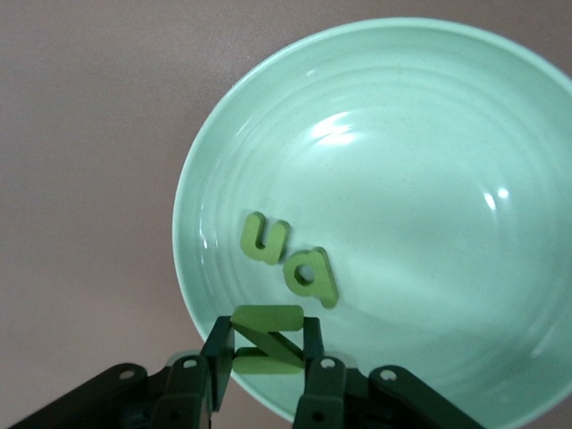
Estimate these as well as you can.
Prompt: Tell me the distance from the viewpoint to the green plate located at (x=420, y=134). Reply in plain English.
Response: The distance between the lens and the green plate located at (x=420, y=134) is 16.2 centimetres.

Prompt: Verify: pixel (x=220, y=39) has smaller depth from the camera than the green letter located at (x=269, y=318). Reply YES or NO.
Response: NO

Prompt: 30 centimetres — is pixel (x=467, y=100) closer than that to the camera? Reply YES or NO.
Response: YES

